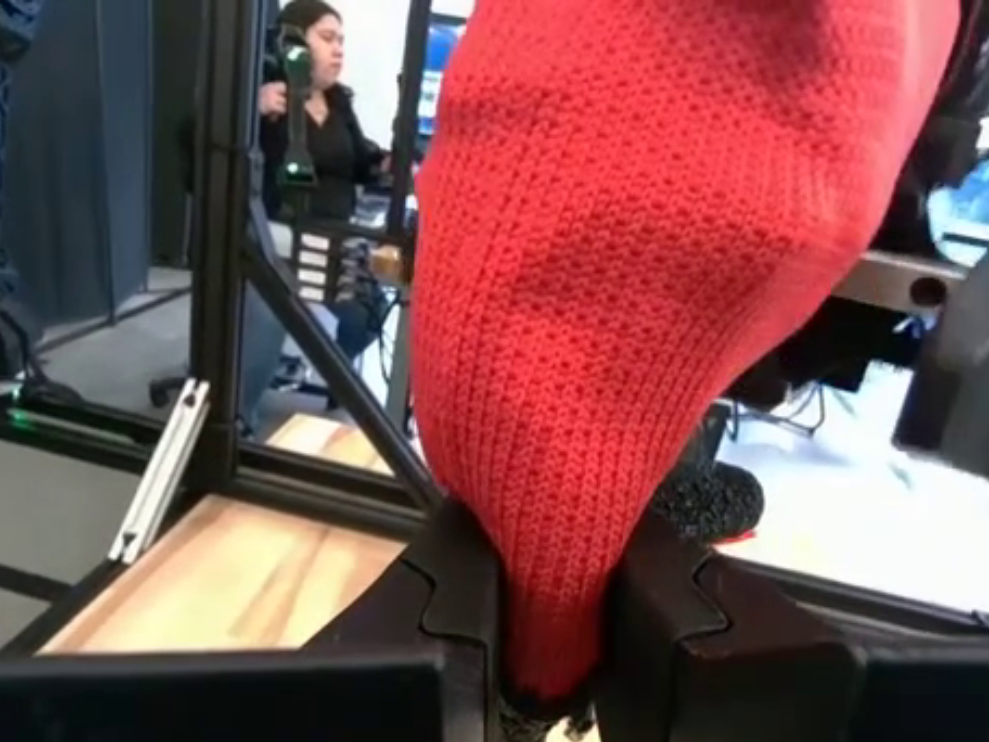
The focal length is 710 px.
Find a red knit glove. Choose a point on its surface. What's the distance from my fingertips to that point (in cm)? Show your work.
Where the fingertips would meet: pixel (548, 503), depth ≈ 10.9 cm
Red knit glove: pixel (660, 326), depth ≈ 7.6 cm
Forward = object depth - fingertip depth = 7.6 - 10.9 = -3.3 cm
Right of the fingertips ≈ 0.9 cm
Down from the fingertips ≈ -2.5 cm
Straight-line distance = √(forward² + right² + down²) = √((-3.3)² + 0.9² + (-2.5)²) = 4.2 cm
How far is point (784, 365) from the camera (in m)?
0.170
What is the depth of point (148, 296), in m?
3.440
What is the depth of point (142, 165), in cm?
320.2
